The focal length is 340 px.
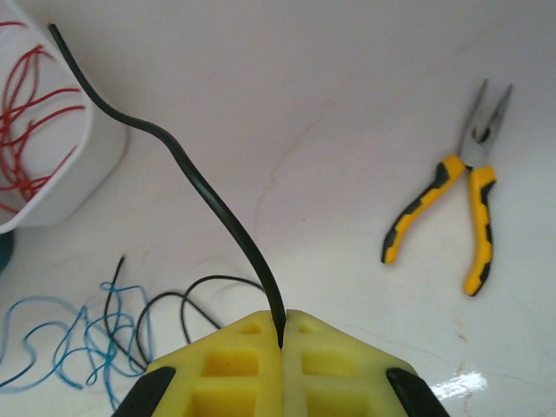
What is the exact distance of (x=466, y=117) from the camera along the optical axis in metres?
0.267

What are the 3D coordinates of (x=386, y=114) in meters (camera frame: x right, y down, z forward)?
(0.091, -0.078, 0.281)

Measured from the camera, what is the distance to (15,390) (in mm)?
338

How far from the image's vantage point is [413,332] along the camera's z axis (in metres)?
0.262

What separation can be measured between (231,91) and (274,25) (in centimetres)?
7.2

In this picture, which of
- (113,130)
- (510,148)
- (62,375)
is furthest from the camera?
(62,375)

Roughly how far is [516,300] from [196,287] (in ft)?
0.833

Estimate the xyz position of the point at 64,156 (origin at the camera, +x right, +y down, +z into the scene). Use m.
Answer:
(-0.217, -0.053, 0.347)

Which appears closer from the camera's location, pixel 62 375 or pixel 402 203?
pixel 402 203

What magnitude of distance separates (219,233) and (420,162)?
17.9 centimetres

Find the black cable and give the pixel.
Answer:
(195, 178)

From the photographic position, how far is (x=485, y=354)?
24.9 cm

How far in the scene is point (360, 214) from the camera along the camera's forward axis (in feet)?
0.915

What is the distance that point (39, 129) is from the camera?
0.358 metres

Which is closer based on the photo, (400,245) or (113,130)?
(400,245)

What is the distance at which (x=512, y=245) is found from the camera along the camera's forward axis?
25.2 cm

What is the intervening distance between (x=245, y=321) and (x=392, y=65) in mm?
270

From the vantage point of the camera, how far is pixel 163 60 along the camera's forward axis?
0.335m
